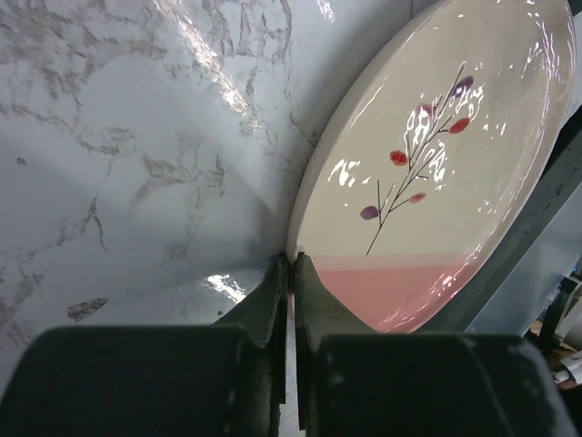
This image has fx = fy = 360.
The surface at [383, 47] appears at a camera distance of 13 cm.
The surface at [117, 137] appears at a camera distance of 9 cm.
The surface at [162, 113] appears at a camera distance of 10 cm.
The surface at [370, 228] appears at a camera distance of 17 cm.
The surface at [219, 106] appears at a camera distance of 10 cm.
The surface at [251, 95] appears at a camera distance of 11 cm.
